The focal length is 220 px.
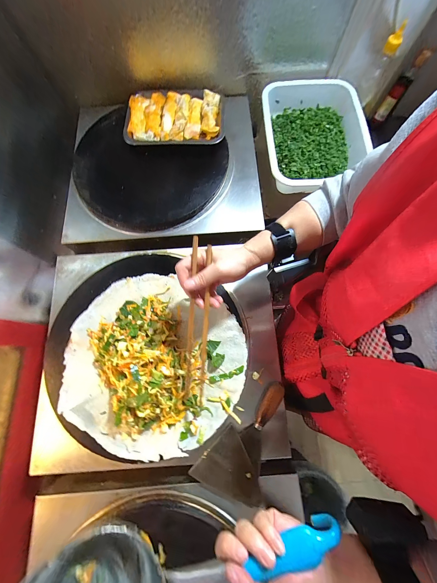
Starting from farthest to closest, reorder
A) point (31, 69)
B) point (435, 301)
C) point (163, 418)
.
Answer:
point (31, 69) > point (163, 418) > point (435, 301)

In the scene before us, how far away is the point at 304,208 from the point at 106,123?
0.594m

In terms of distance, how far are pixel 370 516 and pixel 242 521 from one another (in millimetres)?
141

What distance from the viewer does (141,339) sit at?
39.9 cm

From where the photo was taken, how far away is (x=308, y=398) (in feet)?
1.336

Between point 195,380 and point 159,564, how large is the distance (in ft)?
0.709

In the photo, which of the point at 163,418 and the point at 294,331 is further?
the point at 294,331

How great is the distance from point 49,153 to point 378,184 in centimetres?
83.4

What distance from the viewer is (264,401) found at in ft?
1.370

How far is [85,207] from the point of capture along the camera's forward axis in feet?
1.747

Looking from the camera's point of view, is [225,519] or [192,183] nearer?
[225,519]

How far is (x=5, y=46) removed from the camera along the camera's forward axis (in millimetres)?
498

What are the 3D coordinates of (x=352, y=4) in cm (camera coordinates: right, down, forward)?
(27.7, -59.3, 44.9)

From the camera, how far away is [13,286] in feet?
1.780

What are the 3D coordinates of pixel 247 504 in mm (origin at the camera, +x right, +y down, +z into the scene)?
(52, 382, 390)

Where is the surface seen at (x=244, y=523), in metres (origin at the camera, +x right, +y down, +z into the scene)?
(0.029, 0.253, 0.237)

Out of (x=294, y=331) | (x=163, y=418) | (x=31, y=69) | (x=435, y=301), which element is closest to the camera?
(x=435, y=301)

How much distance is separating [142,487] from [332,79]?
1.066 metres

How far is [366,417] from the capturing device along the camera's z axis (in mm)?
213

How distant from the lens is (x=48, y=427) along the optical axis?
1.408 ft

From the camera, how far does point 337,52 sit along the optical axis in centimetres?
53.9

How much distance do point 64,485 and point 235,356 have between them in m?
0.407

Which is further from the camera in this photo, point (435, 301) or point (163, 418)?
point (163, 418)
